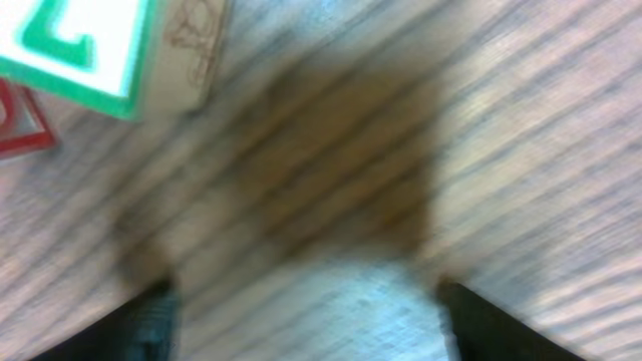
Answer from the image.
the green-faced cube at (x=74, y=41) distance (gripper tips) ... 81mm
